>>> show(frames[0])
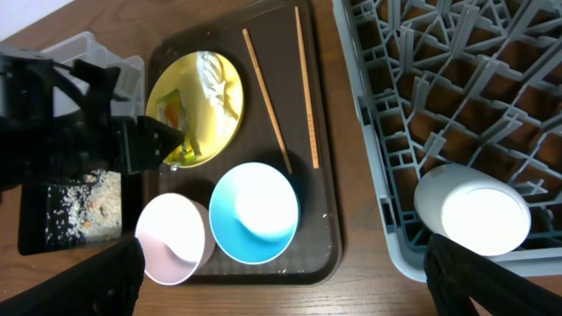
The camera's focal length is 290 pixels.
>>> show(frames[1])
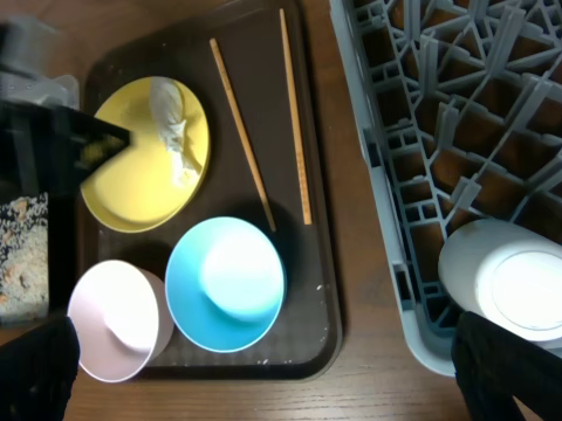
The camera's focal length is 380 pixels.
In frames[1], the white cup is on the left.
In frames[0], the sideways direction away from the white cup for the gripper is left.
